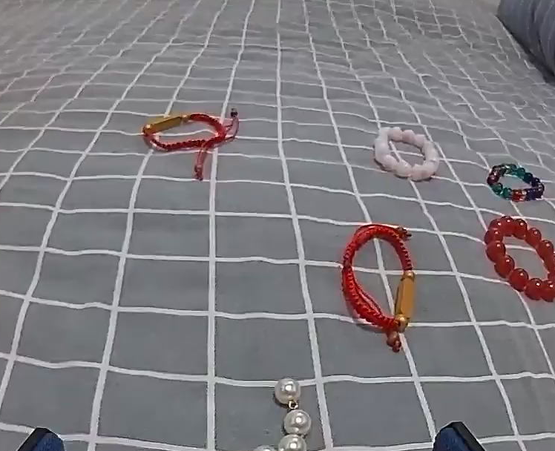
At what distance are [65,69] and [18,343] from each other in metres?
0.403

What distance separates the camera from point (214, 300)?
229mm

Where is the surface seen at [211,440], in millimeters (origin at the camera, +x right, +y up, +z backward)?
(-26, -87, -169)

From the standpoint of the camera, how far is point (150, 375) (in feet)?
0.624

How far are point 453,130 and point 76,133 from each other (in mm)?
371

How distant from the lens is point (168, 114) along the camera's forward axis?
0.392 metres

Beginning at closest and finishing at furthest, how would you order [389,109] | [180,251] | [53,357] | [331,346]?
[53,357] → [331,346] → [180,251] → [389,109]

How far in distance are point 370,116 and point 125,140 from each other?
0.785 ft

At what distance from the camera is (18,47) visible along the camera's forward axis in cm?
57.4

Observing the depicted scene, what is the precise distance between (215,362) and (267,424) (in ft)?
0.128

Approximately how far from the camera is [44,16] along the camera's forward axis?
2.338 ft

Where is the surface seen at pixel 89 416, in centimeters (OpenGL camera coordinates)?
(-8.0, -7.9, -16.9)

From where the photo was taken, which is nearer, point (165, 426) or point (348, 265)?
point (165, 426)

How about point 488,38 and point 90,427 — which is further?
point 488,38

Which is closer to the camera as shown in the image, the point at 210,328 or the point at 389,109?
the point at 210,328

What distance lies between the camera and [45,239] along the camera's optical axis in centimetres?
24.6

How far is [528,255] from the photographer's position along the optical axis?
305 mm

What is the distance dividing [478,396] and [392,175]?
194 mm

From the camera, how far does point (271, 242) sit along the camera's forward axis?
0.872 feet

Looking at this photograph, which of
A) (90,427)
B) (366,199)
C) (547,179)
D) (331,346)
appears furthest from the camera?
(547,179)

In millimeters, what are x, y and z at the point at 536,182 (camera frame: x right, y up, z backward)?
(249, 51, -390)

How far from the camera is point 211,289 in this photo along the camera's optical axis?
234 millimetres

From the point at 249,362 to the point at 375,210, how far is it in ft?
0.492
